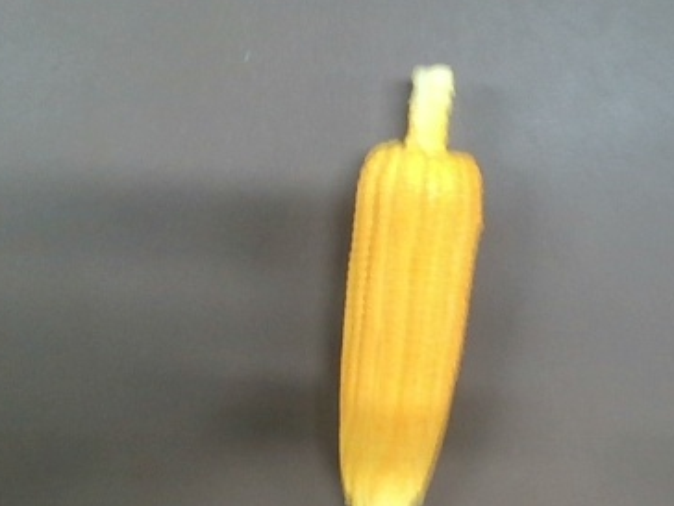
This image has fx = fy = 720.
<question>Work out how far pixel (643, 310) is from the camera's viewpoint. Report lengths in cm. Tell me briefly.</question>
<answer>Measured from the camera, pixel (643, 310) is 29.0 centimetres away.</answer>
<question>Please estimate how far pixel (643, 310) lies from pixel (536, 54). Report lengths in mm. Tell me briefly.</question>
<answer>The Euclidean distance from pixel (643, 310) to pixel (536, 54) measures 114 millimetres.</answer>
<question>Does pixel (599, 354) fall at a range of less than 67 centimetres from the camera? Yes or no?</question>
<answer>Yes</answer>
